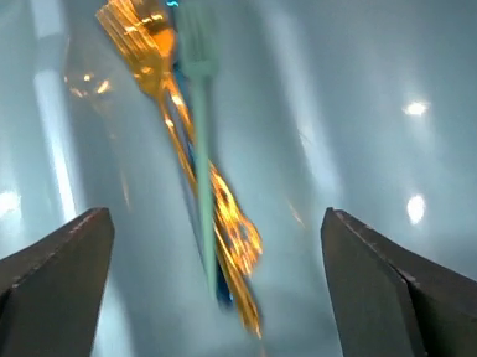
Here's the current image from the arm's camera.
(1) Along the gripper's pointing direction, would the teal fork seen at (201, 104) lie beyond a 30 cm advance?
(a) No (b) Yes
Solution: a
(2) Left/right offset of the teal fork seen at (201, 104) with respect to the end effector? Measure in centimeters.
Solution: left 0.9 cm
